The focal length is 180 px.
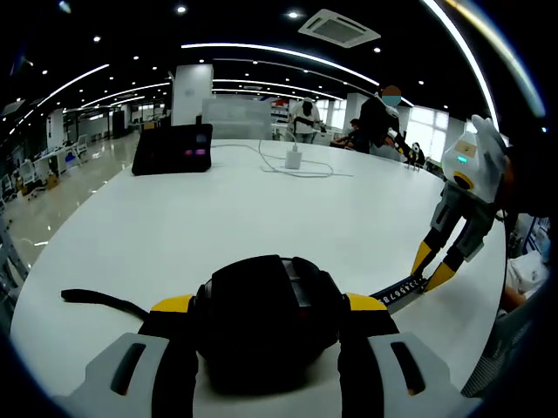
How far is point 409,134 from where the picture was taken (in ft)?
15.599

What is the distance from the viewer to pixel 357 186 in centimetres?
49.0

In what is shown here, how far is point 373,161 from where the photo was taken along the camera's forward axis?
0.986 m

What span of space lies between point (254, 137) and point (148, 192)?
3.038 feet

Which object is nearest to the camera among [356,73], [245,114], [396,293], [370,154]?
[396,293]

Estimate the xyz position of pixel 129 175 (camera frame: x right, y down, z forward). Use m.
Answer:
(-0.425, -0.104, 0.413)

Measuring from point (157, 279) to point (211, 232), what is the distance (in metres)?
0.104

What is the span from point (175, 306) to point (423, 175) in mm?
1515

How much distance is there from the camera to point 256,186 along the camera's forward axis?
1.309 ft

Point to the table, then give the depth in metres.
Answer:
(366, 183), 0.534 metres

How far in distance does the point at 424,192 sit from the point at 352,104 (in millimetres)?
6269

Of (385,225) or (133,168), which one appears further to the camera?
(133,168)

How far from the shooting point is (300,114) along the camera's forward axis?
2778 mm

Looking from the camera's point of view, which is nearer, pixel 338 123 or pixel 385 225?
pixel 385 225

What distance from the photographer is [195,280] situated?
170 millimetres

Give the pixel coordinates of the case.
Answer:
[266,314]

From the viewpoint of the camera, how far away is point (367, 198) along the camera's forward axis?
1.367 feet

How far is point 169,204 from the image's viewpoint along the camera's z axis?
0.973 ft

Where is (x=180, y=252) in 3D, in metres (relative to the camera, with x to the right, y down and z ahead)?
(-0.115, 0.051, 0.201)
